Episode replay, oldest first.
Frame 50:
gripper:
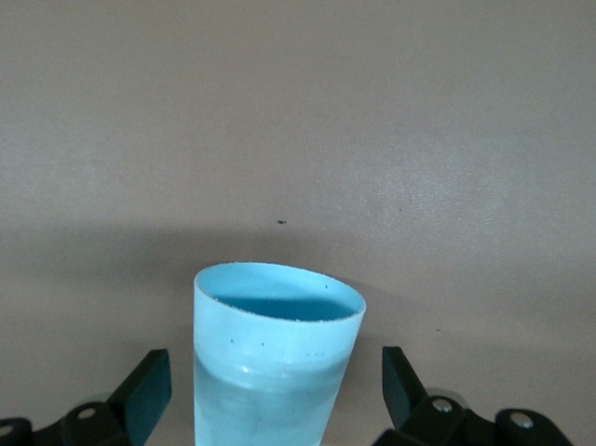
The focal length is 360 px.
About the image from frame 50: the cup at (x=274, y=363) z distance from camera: 12.9 centimetres
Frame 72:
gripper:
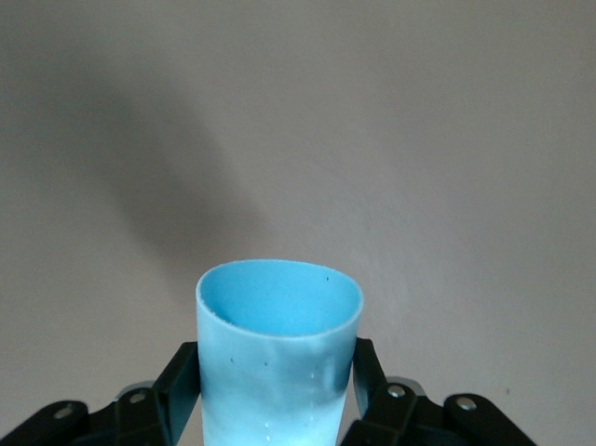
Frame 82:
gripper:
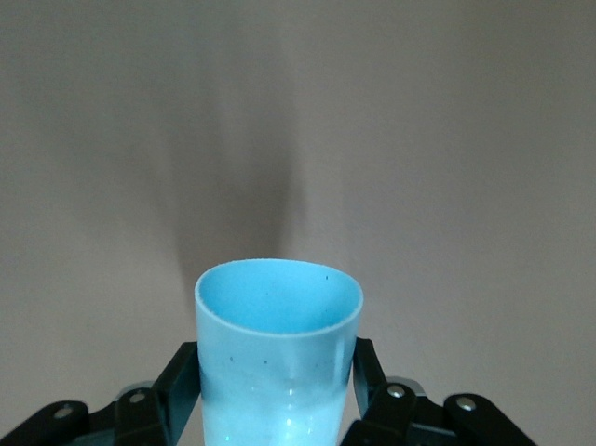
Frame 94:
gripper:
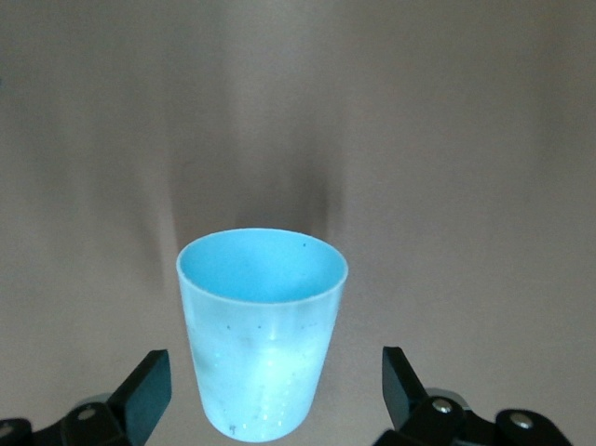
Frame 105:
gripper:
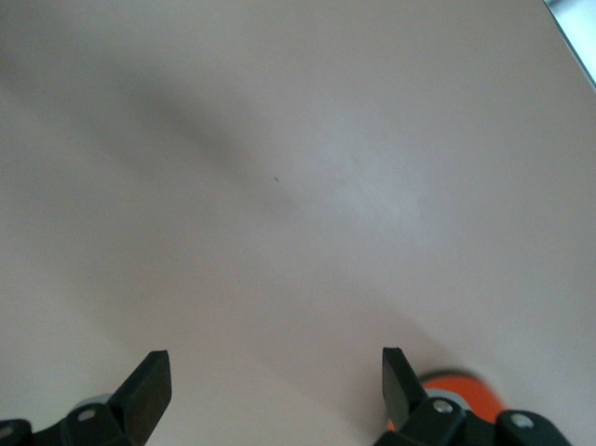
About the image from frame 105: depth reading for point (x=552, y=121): 44.9 centimetres
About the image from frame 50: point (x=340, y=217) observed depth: 19.3 centimetres
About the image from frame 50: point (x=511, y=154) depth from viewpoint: 19.1 centimetres
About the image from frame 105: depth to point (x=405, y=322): 51.4 centimetres
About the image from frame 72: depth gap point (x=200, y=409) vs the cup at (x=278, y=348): 18.6 centimetres
